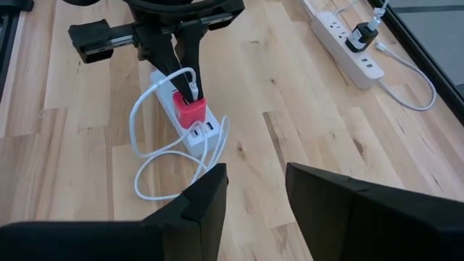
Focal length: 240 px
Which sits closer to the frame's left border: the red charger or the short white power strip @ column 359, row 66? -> The red charger.
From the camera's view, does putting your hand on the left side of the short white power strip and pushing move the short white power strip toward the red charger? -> No.
